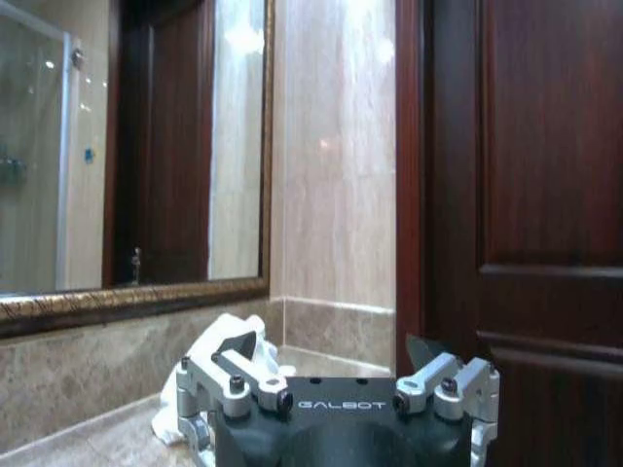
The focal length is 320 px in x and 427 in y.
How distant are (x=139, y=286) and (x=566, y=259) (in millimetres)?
977

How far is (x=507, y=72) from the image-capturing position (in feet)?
2.796

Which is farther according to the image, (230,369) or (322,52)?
(322,52)

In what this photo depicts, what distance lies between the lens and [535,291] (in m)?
0.805

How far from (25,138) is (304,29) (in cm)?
210.9

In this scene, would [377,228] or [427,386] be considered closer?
[427,386]

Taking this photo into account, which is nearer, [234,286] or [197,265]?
[234,286]

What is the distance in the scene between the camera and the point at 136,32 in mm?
1698

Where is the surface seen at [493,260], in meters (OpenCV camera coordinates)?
(0.474, 0.047, 0.855)

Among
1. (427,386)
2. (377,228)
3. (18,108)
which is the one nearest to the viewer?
(427,386)

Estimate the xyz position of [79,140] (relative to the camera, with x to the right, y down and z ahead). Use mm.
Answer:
(-1317, -402, 1769)

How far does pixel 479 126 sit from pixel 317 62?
1.714ft

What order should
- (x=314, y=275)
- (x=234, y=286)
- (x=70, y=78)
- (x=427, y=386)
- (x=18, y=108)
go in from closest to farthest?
(x=427, y=386) < (x=234, y=286) < (x=314, y=275) < (x=70, y=78) < (x=18, y=108)

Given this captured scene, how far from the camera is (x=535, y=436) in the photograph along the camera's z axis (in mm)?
799

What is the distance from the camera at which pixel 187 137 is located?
4.894 feet

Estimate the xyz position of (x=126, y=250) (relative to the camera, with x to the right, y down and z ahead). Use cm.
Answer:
(-97.4, 5.2, 163.2)

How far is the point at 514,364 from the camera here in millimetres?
824

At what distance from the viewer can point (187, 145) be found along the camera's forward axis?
1489mm

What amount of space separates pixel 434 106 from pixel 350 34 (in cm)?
31.2

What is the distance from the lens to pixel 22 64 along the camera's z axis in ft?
6.814

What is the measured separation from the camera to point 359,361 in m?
0.911

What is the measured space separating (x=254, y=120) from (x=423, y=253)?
2.336 ft

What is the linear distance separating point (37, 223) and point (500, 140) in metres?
2.483
